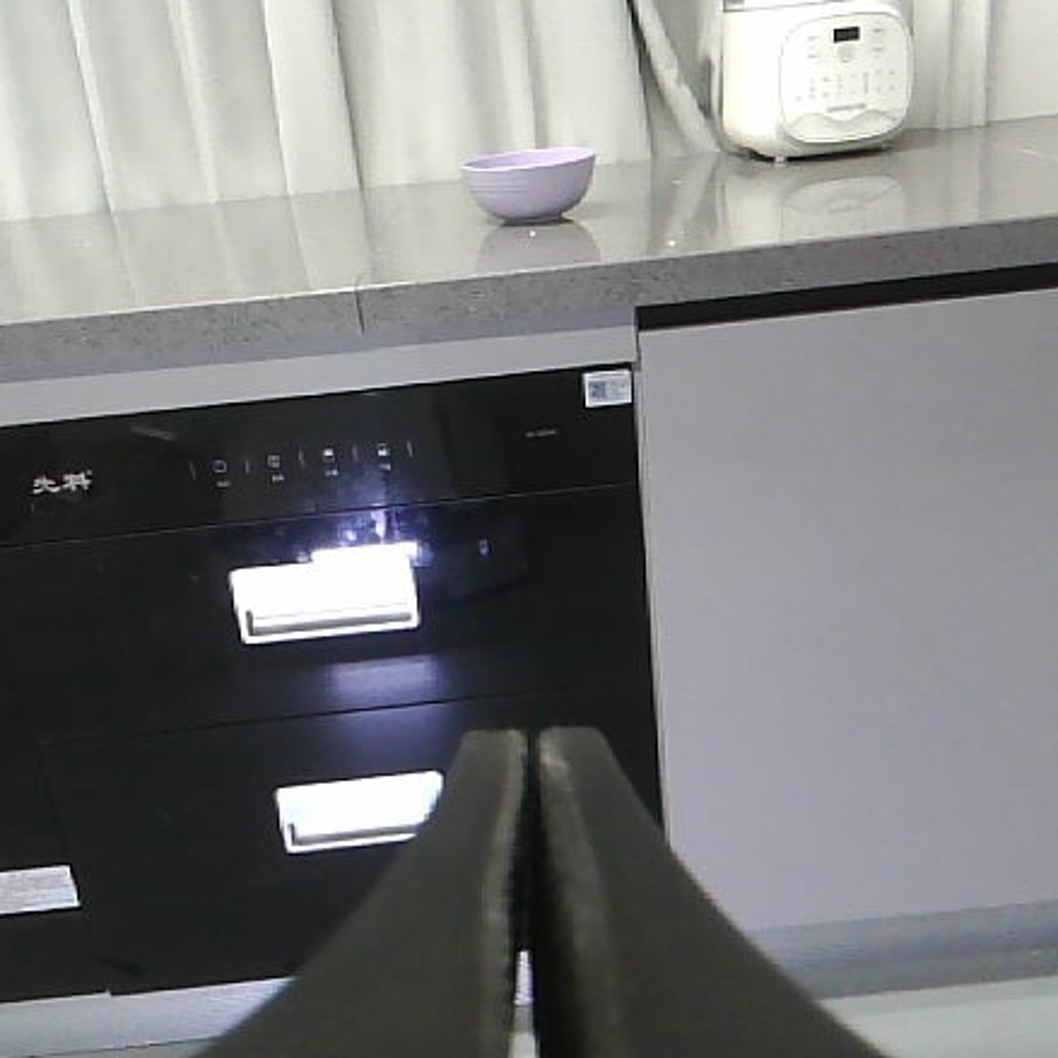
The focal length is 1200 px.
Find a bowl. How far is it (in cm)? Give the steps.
Pixel: (521, 184)
Edges: (474, 193), (588, 179)
Span in pixels = √((588 - 474)² + (193 - 179)²) = 115 px
Real span ≈ 11.0 cm
Distance = focal length × real span / span in pixels = 1200 × 11.0 / 115 = 114.8 cm
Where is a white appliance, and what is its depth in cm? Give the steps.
Pixel: (815, 75)
Edges: (721, 68), (912, 68)
Span in pixels = 912 - 721 = 191 px
Real span ≈ 21.6 cm
Distance = focal length × real span / span in pixels = 1200 × 21.6 / 191 = 135.7 cm
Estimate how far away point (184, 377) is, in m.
1.003
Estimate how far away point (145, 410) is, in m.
1.016
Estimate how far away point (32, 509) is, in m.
1.049
